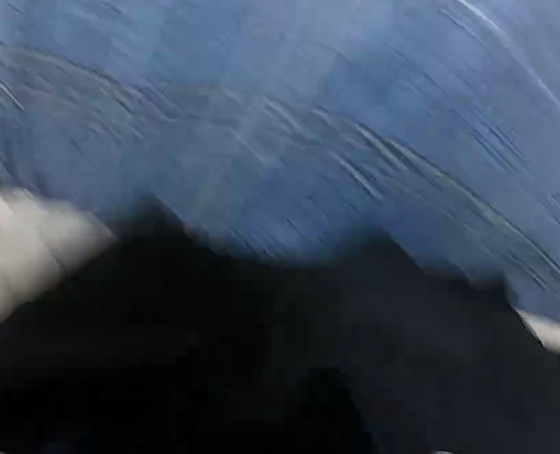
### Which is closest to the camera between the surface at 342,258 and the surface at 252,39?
the surface at 252,39

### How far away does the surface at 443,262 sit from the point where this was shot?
9.1 inches

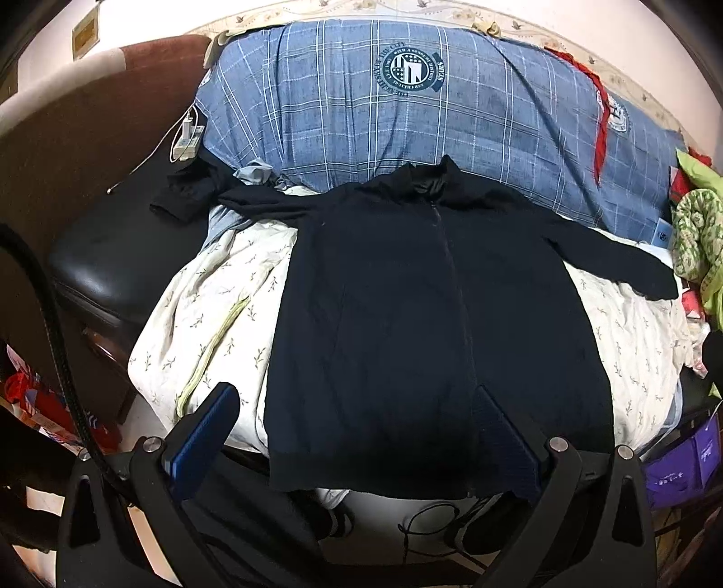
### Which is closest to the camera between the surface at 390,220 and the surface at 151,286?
the surface at 151,286

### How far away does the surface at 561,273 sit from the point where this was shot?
16.1 inches

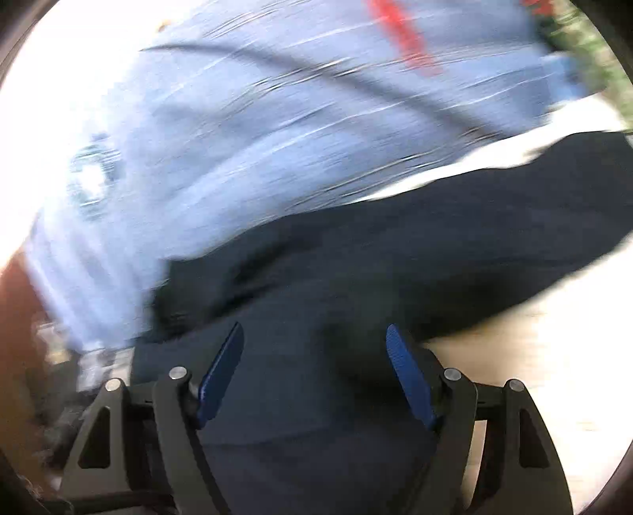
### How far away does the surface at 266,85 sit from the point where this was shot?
10.0 inches

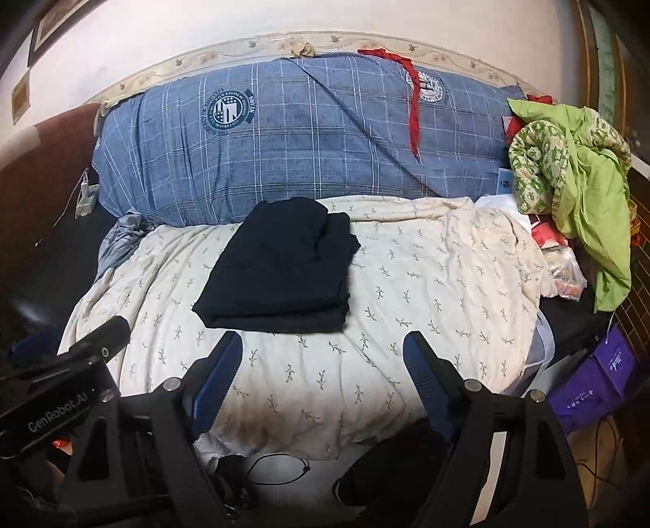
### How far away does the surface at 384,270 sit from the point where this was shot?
18.9 inches

